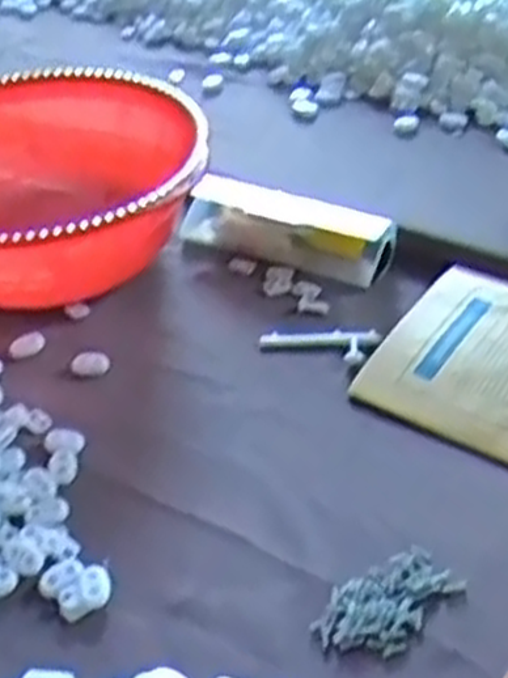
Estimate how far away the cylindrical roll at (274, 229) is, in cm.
68.7
